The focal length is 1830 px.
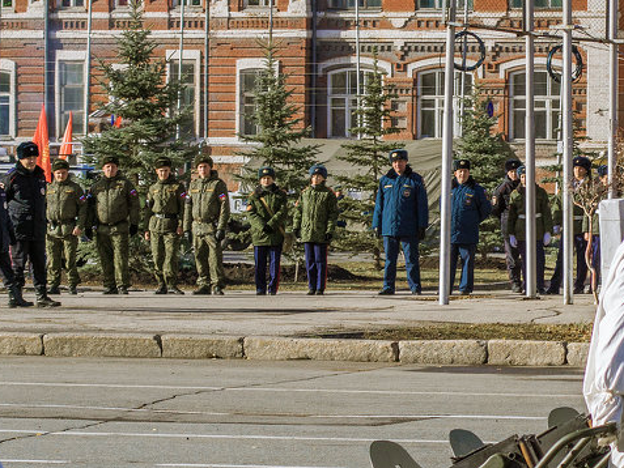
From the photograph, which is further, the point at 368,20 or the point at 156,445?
the point at 368,20

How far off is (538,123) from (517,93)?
114 centimetres

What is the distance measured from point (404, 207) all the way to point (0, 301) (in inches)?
218

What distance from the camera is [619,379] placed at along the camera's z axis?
22.0ft

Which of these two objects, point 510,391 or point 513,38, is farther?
point 513,38

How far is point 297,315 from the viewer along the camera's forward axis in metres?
21.6

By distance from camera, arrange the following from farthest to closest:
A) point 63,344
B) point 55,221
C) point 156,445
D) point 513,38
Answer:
point 513,38
point 55,221
point 63,344
point 156,445

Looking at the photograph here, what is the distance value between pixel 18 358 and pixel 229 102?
38.7 metres

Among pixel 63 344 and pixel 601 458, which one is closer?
pixel 601 458

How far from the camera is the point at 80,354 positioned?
62.4 feet

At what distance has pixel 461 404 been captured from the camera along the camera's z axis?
14.4 metres

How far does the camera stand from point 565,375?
1662 cm

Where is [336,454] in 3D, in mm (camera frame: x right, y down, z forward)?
(159, 1391, 11597)

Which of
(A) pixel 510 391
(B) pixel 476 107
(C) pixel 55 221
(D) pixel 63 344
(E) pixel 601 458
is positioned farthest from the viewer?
(B) pixel 476 107

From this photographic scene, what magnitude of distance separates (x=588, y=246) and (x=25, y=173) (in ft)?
23.7

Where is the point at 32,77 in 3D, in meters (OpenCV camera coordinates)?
(-8.88, -4.98, 59.02)

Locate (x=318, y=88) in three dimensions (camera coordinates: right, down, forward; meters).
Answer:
(0.21, -4.53, 56.86)

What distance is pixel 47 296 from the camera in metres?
23.3

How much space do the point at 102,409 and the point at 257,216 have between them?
1121cm

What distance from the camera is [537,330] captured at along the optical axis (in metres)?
19.2

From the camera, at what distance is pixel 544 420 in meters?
12.9

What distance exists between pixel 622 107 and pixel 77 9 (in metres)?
17.5

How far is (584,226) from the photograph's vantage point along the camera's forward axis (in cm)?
2476
